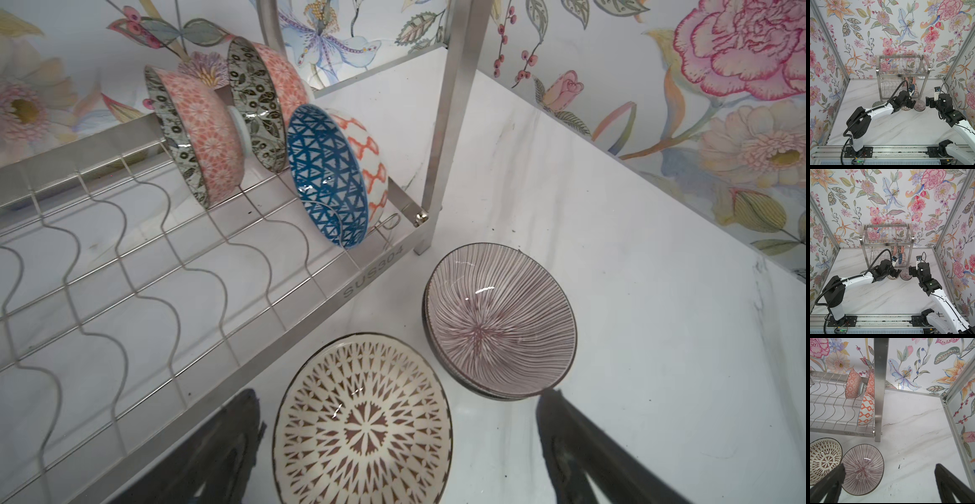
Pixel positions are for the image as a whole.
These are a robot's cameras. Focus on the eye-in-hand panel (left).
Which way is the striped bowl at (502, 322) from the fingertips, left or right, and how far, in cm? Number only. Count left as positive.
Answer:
-9.5
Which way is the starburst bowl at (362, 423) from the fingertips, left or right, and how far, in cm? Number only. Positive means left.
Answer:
+2.7
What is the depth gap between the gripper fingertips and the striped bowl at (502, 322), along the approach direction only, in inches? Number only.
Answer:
5.3
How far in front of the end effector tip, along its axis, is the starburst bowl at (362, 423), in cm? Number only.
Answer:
7.8
